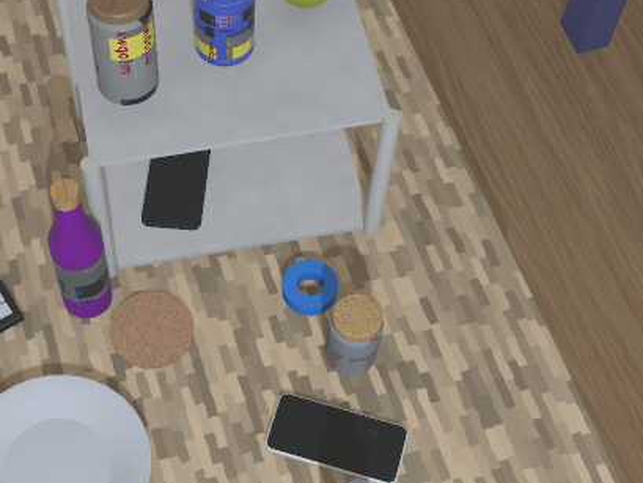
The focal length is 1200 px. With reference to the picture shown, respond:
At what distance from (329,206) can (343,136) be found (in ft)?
0.36

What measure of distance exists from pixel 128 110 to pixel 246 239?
257mm

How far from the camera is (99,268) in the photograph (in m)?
1.34

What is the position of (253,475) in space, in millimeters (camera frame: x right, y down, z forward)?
(-75, 259, 1325)

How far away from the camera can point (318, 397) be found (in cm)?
137.9

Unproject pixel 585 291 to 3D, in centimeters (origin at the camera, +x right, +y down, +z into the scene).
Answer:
(53.3, 10.3, 249.3)

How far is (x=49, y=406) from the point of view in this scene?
1.34 metres

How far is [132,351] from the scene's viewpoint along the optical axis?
54.66 inches

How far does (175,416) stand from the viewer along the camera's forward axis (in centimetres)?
135.5

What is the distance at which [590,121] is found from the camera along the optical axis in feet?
8.91

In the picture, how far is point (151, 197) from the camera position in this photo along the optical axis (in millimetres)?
1486

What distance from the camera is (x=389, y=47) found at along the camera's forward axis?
1.65 metres

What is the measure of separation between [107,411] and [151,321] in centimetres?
12.7

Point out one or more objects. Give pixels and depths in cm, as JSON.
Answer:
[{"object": "can", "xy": [224, 7], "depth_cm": 124.2}, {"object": "coaster", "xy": [151, 329], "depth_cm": 140.5}, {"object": "jar", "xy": [354, 334], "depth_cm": 131.2}, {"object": "plate", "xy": [54, 468], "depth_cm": 130.9}]
